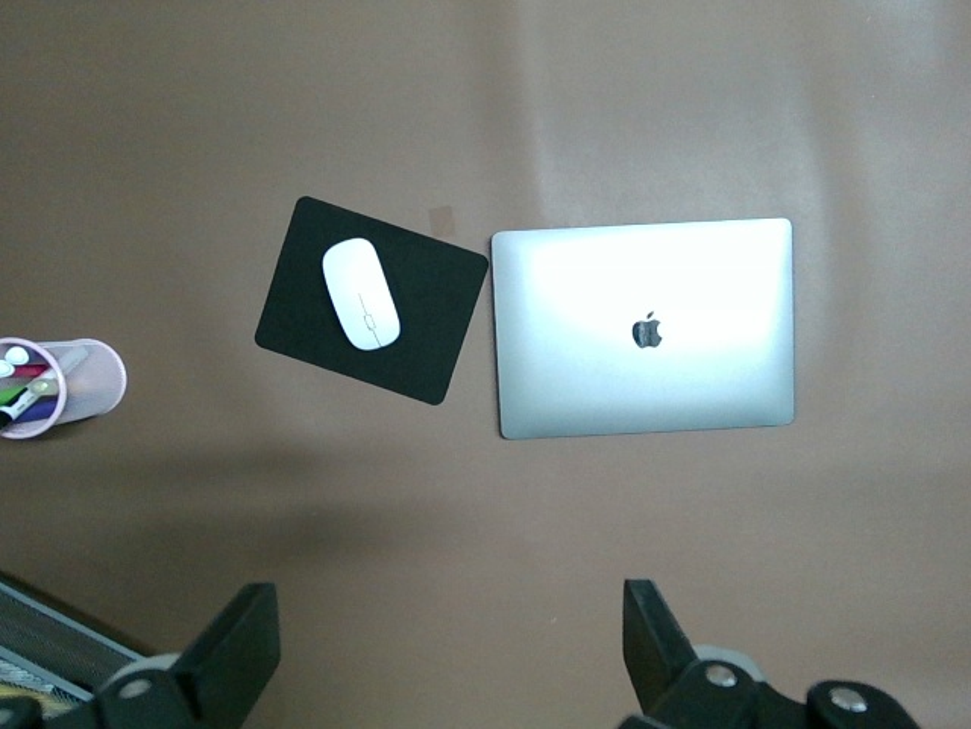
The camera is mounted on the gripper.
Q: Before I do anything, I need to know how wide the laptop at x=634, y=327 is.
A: 8.3 inches
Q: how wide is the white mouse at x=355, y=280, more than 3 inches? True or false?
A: false
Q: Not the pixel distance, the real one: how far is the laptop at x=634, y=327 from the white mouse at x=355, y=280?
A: 11.2 inches
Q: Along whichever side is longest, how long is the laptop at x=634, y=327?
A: 11.8 inches
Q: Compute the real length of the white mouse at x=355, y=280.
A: 4.4 inches
